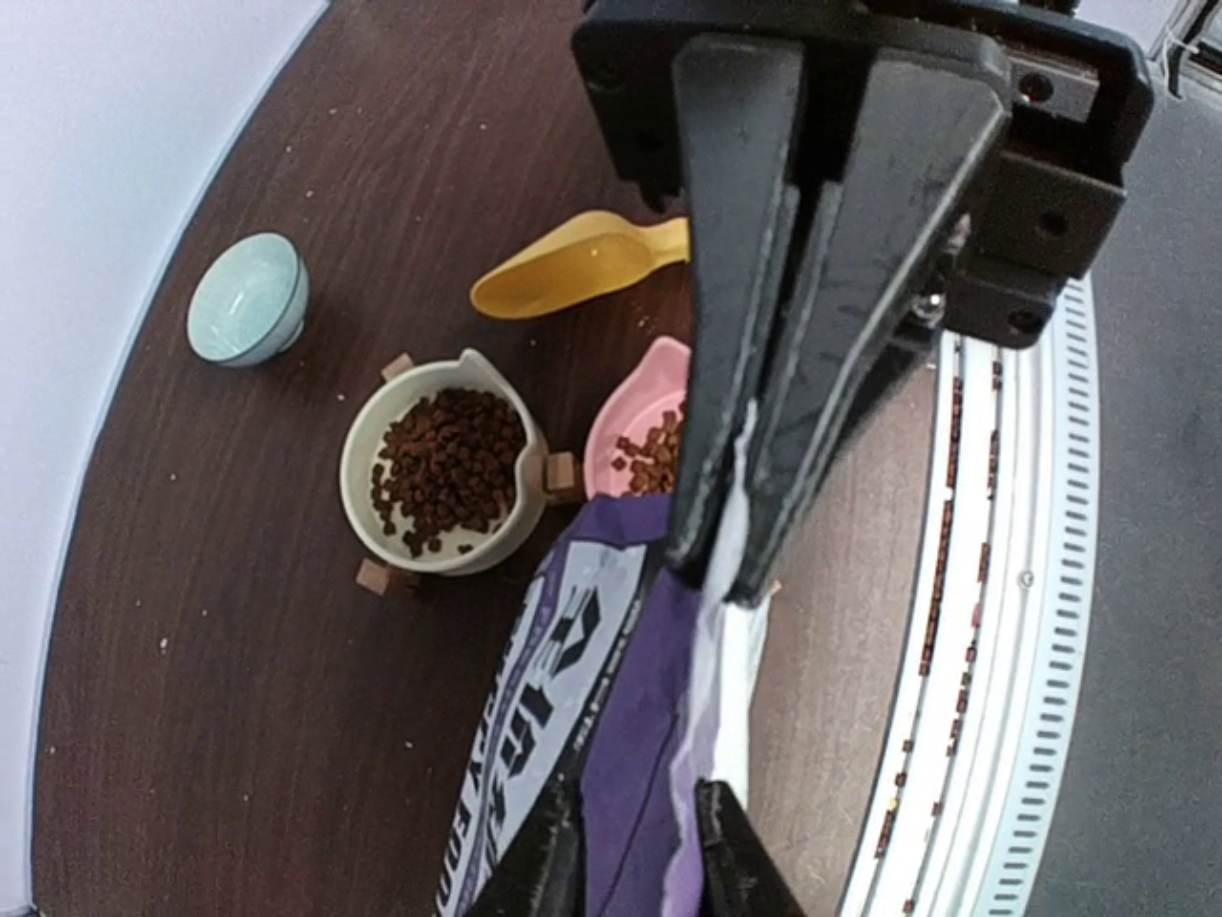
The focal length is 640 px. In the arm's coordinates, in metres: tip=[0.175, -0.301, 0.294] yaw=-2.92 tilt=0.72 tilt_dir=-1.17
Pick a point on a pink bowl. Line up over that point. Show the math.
Pink bowl: at (655, 386)
Where the gripper would land: (704, 700)
Error right in the picture ≈ -0.024 m
Error up in the picture ≈ 0.179 m
Picture right, in the arm's axes = (cos(yaw), sin(yaw)) = (cos(-2.92), sin(-2.92)) = (-0.976, -0.220)
Picture up, in the arm's axes = (-sin(yaw), cos(yaw)) = (0.220, -0.976)
Move = error right × picture right + error up × picture up = -0.024 × (-0.976, -0.220) + 0.179 × (0.220, -0.976) = (0.063, -0.169) m
New position = tip + move = (0.175, -0.301) + (0.063, -0.169) = (0.238, -0.470) m
Length of the move = √(0.063² + (-0.169)²) = 0.180 m
Lined up already (within 0.02 m)? 0.180 ≥ 0.02, so no
